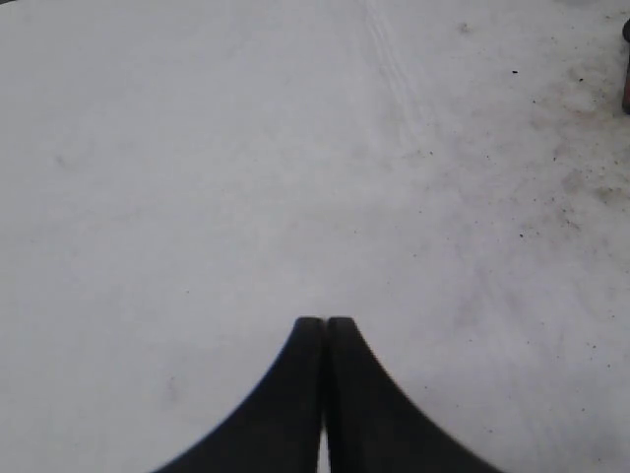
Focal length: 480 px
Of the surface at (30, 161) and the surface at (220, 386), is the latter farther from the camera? Nope
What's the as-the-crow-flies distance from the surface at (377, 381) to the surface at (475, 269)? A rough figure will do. 143 mm
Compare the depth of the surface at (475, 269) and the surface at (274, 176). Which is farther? The surface at (274, 176)
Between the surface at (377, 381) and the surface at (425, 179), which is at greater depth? The surface at (425, 179)
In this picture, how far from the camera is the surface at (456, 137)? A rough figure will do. 266 mm
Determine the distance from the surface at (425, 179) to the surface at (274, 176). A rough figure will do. 81 mm
